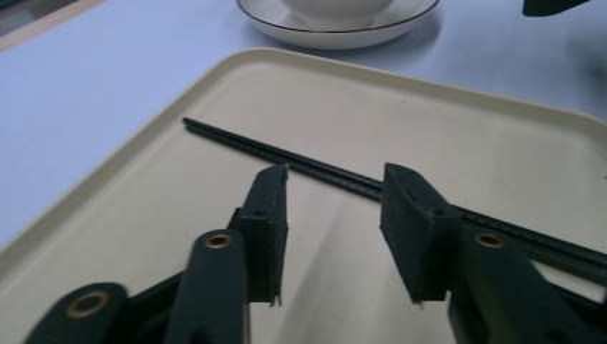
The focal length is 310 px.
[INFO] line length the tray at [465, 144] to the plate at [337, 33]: 114 millimeters
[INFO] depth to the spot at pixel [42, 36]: 306 millimeters
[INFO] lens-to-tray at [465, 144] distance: 183 millimeters
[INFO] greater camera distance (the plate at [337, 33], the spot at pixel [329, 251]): the plate at [337, 33]
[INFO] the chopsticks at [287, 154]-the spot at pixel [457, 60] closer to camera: the chopsticks at [287, 154]
